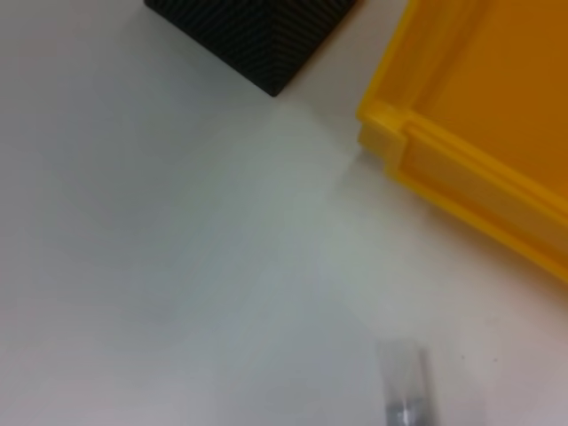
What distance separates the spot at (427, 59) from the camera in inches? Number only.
6.2

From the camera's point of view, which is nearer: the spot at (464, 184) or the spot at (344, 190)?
spot at (464, 184)

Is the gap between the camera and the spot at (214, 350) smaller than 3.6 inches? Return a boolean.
False

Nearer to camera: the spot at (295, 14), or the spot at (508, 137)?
spot at (295, 14)

